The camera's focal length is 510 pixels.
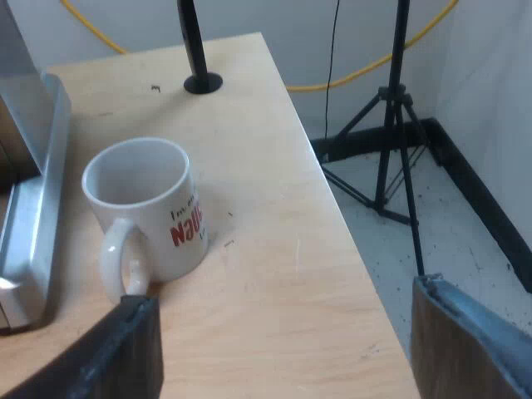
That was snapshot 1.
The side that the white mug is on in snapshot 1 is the left.
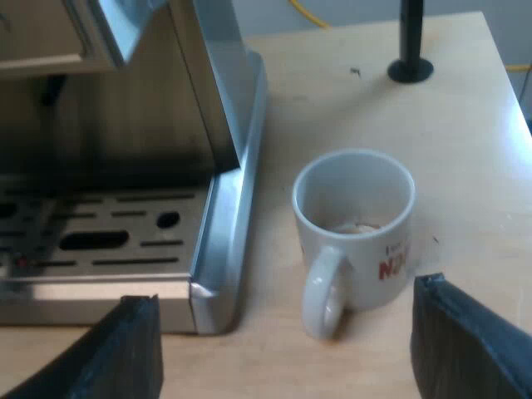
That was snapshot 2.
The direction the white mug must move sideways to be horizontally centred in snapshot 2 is left.
